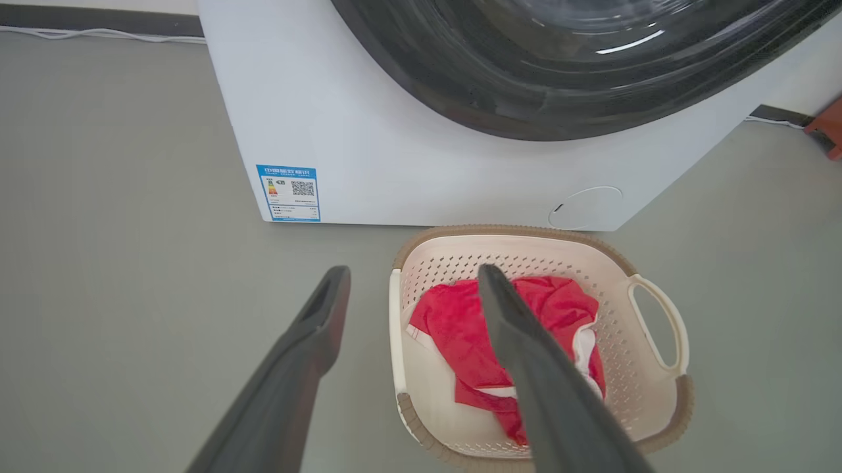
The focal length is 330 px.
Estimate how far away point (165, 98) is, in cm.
68.2
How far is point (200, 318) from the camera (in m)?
0.450
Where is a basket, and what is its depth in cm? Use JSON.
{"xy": [454, 429], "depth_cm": 40.9}
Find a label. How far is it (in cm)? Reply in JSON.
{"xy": [291, 189], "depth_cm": 46.1}
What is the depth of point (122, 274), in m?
0.465
